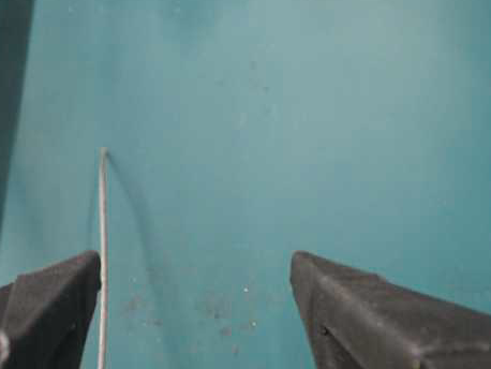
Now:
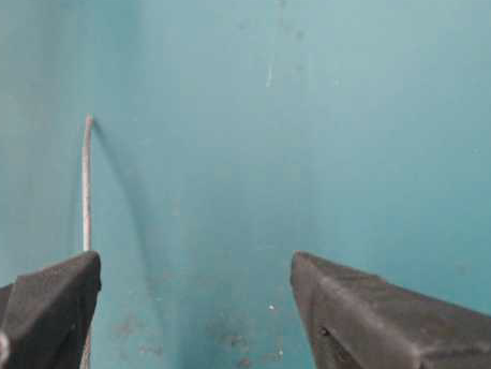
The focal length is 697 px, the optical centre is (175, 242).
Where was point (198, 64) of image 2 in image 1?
[188, 111]
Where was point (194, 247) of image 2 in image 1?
[185, 245]
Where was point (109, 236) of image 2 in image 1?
[119, 238]
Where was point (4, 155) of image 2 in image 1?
[38, 178]
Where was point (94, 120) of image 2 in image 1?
[108, 152]
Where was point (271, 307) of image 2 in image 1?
[246, 289]
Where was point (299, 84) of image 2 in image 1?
[266, 125]
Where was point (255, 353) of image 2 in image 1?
[234, 324]
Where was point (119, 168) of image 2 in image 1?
[127, 187]
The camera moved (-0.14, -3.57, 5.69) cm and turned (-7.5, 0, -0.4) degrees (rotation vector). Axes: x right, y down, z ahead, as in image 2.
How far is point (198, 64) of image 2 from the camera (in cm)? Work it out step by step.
Match in image 1: (188, 111)
Lens distortion: small
Without the rotation = (188, 111) rotated by (7.5, 0, 0.4) degrees = (190, 14)
Disparity in y = 14 - 64 = -50 px
Pixels from centre = 14 - 242 = -228 px
Depth = (focal length * move down - pixels from centre * move ahead) / disparity = (697 * (-3.57) - (-228) * 5.69) / (-50) = (-2488.29 - (-1297.32)) / (-50) = -1190.97 / (-50) = 23.8 cm
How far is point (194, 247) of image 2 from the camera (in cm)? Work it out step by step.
Match in image 1: (185, 245)
Lens distortion: small
Without the rotation = (185, 245) rotated by (7.5, 0, 0.4) degrees = (185, 153)
Disparity in y = 153 - 247 = -94 px
Pixels from centre = 153 - 242 = -89 px
Depth = (focal length * move down - pixels from centre * move ahead) / disparity = (697 * (-3.57) - (-89) * 5.69) / (-94) = (-2488.29 - (-506.41)) / (-94) = -1981.88 / (-94) = 21.1 cm
